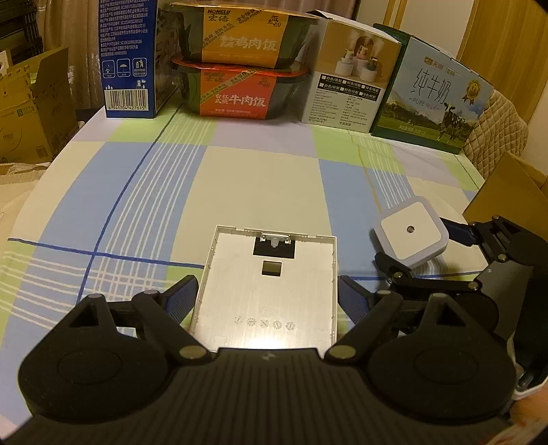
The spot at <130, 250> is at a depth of 19cm.
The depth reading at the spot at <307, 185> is 29cm.
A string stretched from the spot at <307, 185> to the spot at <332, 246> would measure 13cm.
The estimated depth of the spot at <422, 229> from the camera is 21cm.
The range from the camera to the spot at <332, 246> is 17cm.
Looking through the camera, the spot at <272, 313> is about 14cm away.
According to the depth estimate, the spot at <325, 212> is 26cm from the camera.
